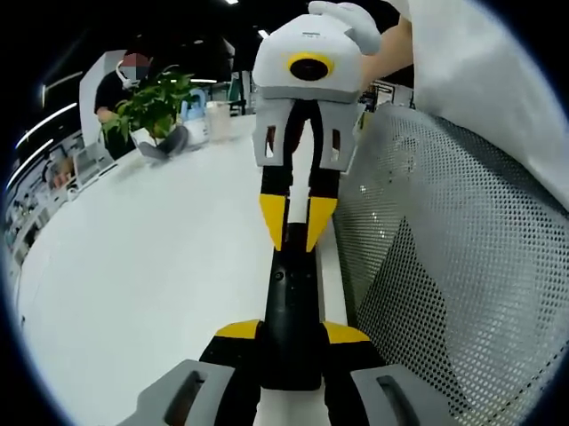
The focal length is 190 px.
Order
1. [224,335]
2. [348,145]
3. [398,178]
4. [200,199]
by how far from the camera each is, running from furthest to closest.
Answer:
[200,199], [398,178], [348,145], [224,335]

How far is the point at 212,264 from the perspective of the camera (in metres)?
0.17

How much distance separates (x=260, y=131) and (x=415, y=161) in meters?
0.15

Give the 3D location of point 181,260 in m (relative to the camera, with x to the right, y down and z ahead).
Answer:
(-0.120, 0.035, 0.172)

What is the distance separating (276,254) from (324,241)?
0.179 feet

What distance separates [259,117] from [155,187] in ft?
1.04

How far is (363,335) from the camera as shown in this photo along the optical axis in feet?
0.27

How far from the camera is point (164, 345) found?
0.335 ft

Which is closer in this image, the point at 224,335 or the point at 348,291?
the point at 224,335

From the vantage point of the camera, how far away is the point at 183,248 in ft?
0.61

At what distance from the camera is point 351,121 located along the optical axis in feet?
0.42

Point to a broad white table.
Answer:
[132,266]

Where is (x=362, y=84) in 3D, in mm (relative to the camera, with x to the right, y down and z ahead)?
(49, -104, 101)

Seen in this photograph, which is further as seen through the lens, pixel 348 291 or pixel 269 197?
pixel 348 291

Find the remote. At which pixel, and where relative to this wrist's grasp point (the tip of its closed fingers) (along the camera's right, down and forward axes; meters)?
[292, 307], offset (0.001, 0.005, -0.001)

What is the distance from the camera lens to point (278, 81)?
10.4 cm

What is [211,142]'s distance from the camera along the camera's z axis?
53.2 cm

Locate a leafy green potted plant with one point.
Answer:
(152,106)

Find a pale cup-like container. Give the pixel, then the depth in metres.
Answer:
(219, 120), 0.480 metres

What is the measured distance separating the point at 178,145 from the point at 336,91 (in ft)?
1.84

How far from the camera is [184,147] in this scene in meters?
0.50
